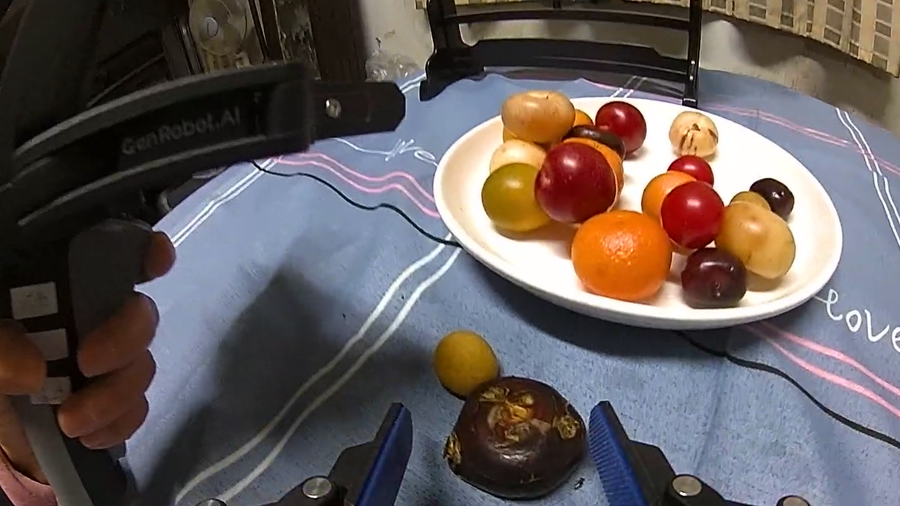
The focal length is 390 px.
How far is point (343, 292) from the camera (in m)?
0.211
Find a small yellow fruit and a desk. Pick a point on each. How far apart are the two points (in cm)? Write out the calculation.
Small yellow fruit: at (466, 362), depth ~ 15.1 cm
Desk: at (285, 310), depth ~ 20.6 cm
Difference across the image ~ 11.6 cm
Depth difference = 20.6 - 15.1 = 5.5 cm
Distance = sqrt(difference across the image**2 + depth difference**2) = sqrt(11.6**2 + 5.5**2) = 12.8 cm
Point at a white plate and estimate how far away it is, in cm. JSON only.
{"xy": [819, 253], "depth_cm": 15.6}
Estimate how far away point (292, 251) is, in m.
0.246
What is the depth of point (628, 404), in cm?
14.8
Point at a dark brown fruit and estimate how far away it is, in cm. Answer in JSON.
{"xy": [515, 437], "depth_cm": 12.1}
